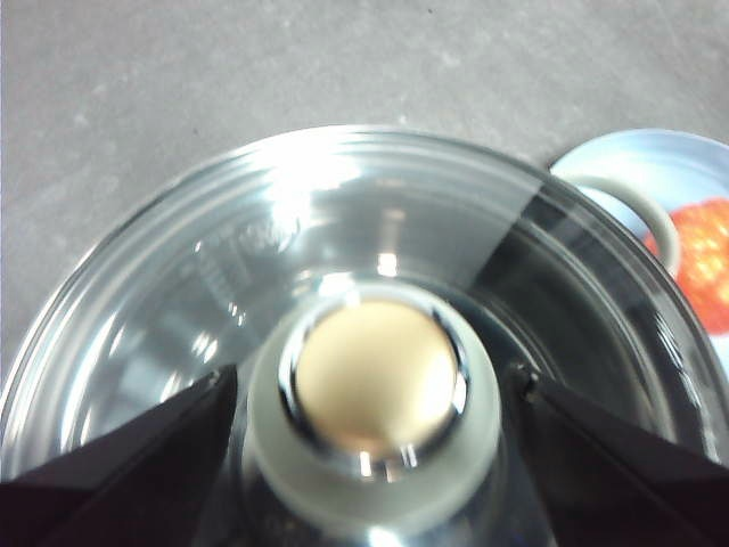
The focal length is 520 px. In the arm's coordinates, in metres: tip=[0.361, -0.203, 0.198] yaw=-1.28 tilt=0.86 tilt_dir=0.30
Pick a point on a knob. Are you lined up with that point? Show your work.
Knob: pixel (376, 394)
Where the gripper would land if it went straight down: (372, 378)
Error right in the picture ≈ 0.000 m
Error up in the picture ≈ -0.005 m
Picture right, in the arm's axes = (cos(yaw), sin(yaw)) = (cos(-1.28), sin(-1.28)) = (0.287, -0.958)
Picture up, in the arm's axes = (-sin(yaw), cos(yaw)) = (0.958, 0.287)
Move = error right × picture right + error up × picture up = 0.000 × (0.287, -0.958) + (-0.005) × (0.958, 0.287) = (-0.005, -0.001) m
Target = tip + move = (0.361, -0.203) + (-0.005, -0.001) = (0.356, -0.204) m
Length of the move = √((-0.005)² + (-0.001)²) = 0.005 m
Lined up (within 0.02 m)? 0.005 < 0.02, so yes
